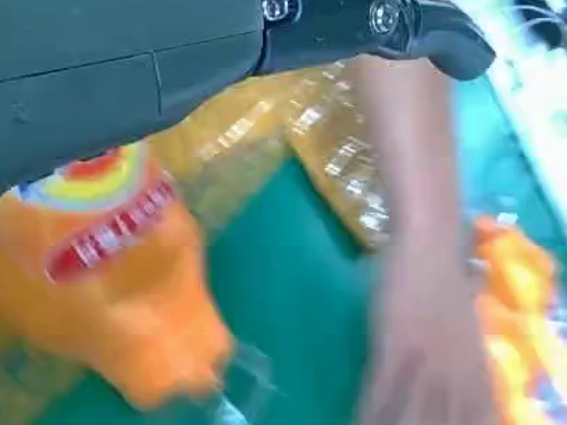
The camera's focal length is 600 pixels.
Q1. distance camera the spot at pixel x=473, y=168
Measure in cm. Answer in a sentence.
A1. The distance from the camera to the spot at pixel x=473, y=168 is 62.6 cm.

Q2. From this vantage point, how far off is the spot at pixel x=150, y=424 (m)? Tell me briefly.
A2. The depth of the spot at pixel x=150, y=424 is 0.289 m.

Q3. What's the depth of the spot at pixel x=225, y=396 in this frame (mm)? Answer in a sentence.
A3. The z-distance from the camera to the spot at pixel x=225, y=396 is 324 mm.

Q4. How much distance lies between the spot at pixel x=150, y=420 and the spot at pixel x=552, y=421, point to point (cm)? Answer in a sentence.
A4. The straight-line distance between the spot at pixel x=150, y=420 and the spot at pixel x=552, y=421 is 34.1 cm.

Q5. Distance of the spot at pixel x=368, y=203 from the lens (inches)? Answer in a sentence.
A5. Along the camera's viewing axis, the spot at pixel x=368, y=203 is 17.8 in out.

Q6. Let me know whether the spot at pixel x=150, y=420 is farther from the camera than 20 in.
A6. No.

